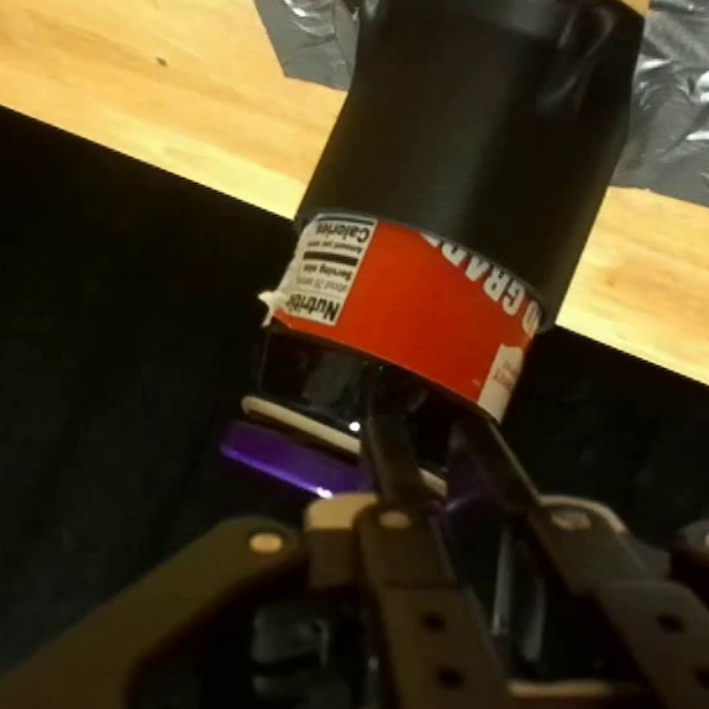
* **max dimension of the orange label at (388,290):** 6.7cm
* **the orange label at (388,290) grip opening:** 3.5cm
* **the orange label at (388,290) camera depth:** 23.0cm
